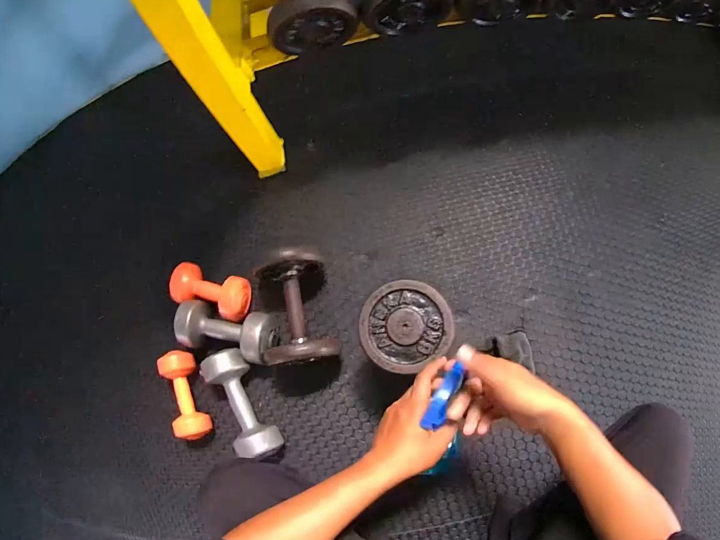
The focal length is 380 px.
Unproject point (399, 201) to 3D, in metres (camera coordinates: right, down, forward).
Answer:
(0.079, -0.138, 0.767)

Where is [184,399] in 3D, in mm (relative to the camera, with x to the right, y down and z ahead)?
(-368, 261, 688)

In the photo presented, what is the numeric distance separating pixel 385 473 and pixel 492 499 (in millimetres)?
374

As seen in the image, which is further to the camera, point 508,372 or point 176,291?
point 176,291

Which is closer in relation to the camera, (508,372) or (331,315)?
(508,372)

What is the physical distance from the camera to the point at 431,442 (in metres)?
0.41

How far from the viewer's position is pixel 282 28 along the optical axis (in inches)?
20.49

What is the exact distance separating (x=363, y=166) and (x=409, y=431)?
56.1 cm

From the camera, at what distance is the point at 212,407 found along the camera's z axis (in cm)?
73.7

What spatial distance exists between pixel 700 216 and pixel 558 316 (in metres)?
0.47

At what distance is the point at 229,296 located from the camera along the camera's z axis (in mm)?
693

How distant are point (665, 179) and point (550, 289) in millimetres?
417

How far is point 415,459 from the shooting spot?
1.283 ft

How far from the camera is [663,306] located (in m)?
0.61

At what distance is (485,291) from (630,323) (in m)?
0.32

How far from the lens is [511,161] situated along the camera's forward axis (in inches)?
29.03

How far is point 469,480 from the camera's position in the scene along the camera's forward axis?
0.62 meters

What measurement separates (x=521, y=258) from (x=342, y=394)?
0.44 m

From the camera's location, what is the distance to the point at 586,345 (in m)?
0.63

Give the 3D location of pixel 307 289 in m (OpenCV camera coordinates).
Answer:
(-0.104, 0.039, 0.744)
